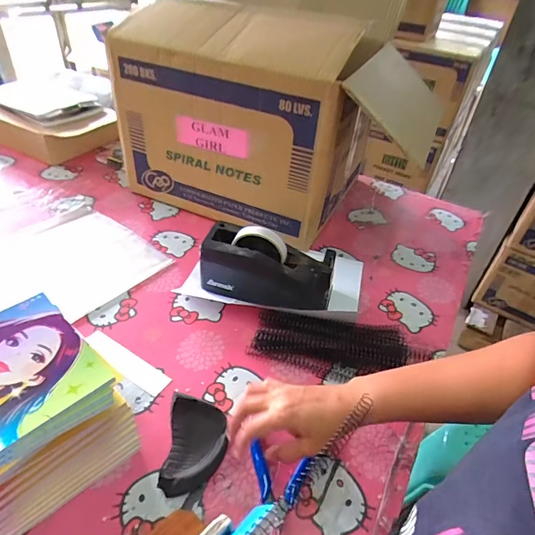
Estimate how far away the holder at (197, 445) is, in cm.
44.2
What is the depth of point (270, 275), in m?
0.571
